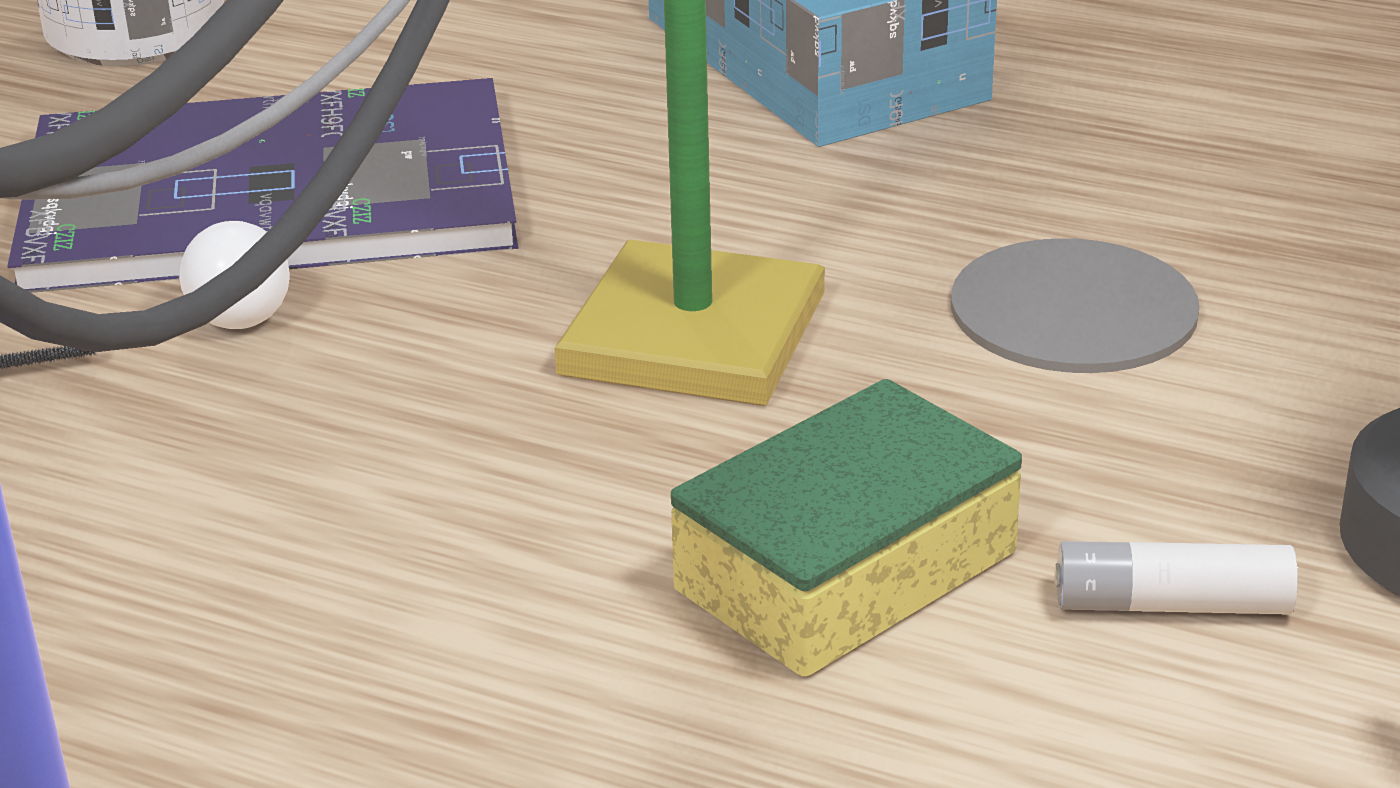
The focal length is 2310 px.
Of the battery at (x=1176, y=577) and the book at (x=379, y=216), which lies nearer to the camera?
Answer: The battery.
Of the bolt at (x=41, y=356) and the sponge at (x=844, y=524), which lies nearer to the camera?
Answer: The sponge.
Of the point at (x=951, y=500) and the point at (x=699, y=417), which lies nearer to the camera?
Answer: The point at (x=951, y=500).
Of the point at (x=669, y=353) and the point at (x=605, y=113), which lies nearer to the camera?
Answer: The point at (x=669, y=353).
